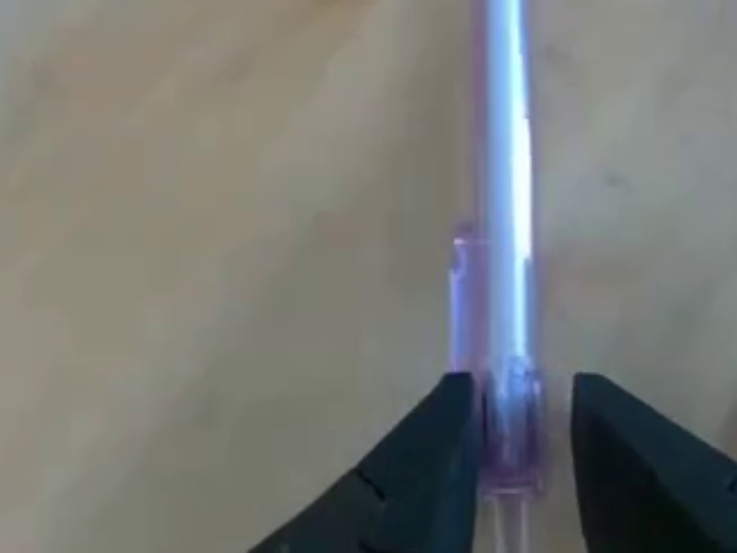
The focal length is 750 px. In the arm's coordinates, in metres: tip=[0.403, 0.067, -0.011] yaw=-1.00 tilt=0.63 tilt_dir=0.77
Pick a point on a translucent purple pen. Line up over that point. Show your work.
Translucent purple pen: at (496, 291)
Spot straight below the gripper: (540, 415)
Gap right in the picture ≈ -0.006 m
Gap up in the picture ≈ 0.017 m
Picture right, in the arm's axes = (cos(yaw), sin(yaw)) = (cos(-1.00), sin(-1.00)) = (0.540, -0.841)
Picture up, in the arm's axes = (-sin(yaw), cos(yaw)) = (0.841, 0.540)
Move = gap right × picture right + gap up × picture up = -0.006 × (0.540, -0.841) + 0.017 × (0.841, 0.540) = (0.011, 0.014) m
Target = tip + move = (0.403, 0.067) + (0.011, 0.014) = (0.414, 0.081) m
Distance to move = √(0.011² + 0.014²) = 0.018 m
Already lined up (within 0.02 m)? 0.018 < 0.02, so yes
